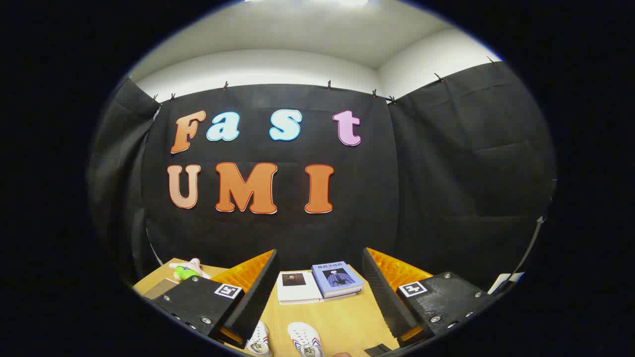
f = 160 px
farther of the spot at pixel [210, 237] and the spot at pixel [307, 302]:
the spot at pixel [210, 237]
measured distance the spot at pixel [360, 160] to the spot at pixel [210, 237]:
103.4cm
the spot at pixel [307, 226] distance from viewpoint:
85.4cm
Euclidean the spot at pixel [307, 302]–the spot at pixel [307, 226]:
47.4cm
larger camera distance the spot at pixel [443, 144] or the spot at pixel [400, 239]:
the spot at pixel [400, 239]
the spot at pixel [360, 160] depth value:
94.1cm
